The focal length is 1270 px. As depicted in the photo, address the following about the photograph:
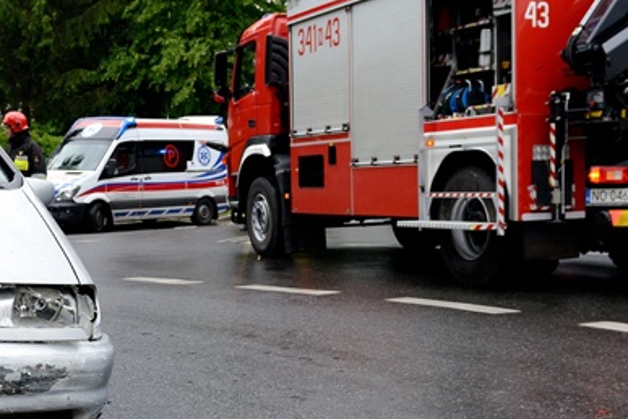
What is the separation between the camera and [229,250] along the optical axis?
18087 mm

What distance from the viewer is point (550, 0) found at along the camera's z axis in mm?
11310

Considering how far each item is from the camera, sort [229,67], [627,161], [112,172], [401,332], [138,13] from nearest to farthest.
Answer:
[401,332] → [627,161] → [229,67] → [112,172] → [138,13]

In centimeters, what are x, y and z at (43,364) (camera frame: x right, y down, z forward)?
(-91, 52, 418)

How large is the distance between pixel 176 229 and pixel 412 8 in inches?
519

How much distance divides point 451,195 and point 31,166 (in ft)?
15.3

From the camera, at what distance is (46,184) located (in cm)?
602

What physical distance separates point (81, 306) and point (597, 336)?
5.11 metres

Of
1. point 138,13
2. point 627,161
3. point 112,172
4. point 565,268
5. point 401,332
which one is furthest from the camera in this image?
point 138,13

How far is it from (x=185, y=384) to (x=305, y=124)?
8.22 m

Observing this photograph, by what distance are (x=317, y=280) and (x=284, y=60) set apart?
3642 millimetres

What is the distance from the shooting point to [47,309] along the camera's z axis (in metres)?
4.33

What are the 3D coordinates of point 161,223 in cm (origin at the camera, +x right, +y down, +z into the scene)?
(-341, 31, 2830)

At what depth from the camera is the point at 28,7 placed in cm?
4421

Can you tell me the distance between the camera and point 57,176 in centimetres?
2584

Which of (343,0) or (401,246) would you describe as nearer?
(343,0)

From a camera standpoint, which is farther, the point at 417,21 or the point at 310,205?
the point at 310,205

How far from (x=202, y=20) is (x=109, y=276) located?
2705cm

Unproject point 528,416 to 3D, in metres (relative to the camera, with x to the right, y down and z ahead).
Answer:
(1.03, 1.00, 6.24)

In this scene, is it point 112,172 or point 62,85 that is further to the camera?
point 62,85

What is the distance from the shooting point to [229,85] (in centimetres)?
1743

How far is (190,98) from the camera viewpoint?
41012 millimetres

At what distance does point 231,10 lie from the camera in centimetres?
4108
